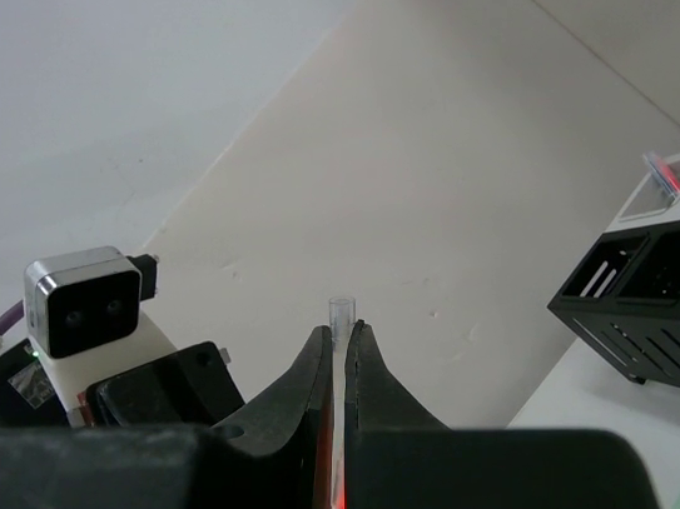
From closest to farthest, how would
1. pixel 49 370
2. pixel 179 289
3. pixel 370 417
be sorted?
pixel 370 417 < pixel 49 370 < pixel 179 289

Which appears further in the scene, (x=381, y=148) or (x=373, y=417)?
(x=381, y=148)

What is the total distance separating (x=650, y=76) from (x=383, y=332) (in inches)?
20.97

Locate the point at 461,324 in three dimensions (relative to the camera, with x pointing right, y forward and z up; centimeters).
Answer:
(17.6, 70.6, -10.2)

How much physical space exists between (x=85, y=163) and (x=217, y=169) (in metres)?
0.18

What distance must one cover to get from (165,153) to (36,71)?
8.31 inches

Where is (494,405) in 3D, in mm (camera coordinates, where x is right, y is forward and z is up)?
(223, 700, -220)

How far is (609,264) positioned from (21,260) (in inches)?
29.75

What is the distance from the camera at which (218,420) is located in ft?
0.74

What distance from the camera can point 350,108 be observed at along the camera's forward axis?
723 mm

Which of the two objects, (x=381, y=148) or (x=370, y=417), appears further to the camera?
(x=381, y=148)

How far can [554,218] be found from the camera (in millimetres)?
718

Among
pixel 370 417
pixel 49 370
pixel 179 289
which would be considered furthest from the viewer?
pixel 179 289

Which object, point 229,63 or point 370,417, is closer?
point 370,417

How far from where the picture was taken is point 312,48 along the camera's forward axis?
2.402ft

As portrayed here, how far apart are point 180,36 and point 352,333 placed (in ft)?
2.36

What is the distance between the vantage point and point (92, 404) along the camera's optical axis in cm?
21.1

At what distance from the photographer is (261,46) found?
2.393ft

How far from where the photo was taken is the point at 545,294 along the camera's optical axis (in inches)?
27.99

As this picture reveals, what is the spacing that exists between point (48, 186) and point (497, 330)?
0.67 m

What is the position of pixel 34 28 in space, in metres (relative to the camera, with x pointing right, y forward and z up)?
(-0.429, 0.721, 0.318)

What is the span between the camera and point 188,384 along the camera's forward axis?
228mm

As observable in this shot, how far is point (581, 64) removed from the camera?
734 mm
